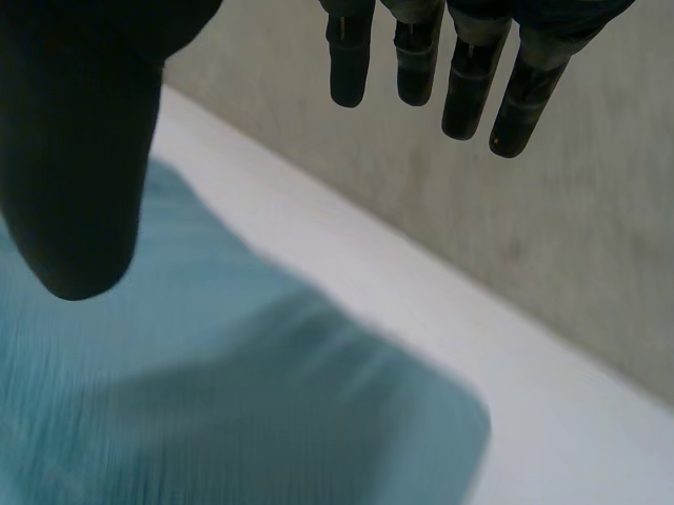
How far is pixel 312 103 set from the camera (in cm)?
70.1

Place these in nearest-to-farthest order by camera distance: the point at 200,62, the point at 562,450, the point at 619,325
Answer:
the point at 562,450
the point at 619,325
the point at 200,62

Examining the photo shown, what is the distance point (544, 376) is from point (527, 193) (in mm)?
239

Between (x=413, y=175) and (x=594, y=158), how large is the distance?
0.777 feet

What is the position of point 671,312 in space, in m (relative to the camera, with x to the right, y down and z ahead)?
(0.413, 0.078, 0.501)

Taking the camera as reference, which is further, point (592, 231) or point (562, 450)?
point (592, 231)

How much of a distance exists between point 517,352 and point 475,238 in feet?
0.582

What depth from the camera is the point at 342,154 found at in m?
0.686

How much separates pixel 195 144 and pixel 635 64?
59.4cm

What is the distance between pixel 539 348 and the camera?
1.721 feet

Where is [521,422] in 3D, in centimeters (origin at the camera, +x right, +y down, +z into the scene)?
(18.2, 16.8, 39.9)

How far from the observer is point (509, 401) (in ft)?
1.366

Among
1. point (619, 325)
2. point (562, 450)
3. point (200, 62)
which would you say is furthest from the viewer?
point (200, 62)

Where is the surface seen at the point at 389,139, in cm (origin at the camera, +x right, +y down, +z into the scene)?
(8.7, -17.0, 64.4)

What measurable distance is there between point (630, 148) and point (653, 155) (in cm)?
2.5

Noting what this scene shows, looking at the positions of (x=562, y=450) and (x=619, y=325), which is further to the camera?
(x=619, y=325)

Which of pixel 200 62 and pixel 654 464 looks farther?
pixel 200 62

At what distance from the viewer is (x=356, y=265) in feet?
1.699

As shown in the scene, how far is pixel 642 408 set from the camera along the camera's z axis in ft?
1.634

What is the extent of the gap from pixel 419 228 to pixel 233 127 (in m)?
0.404

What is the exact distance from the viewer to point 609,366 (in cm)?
54.1

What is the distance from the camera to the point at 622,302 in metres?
0.524

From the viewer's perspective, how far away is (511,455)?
362 mm
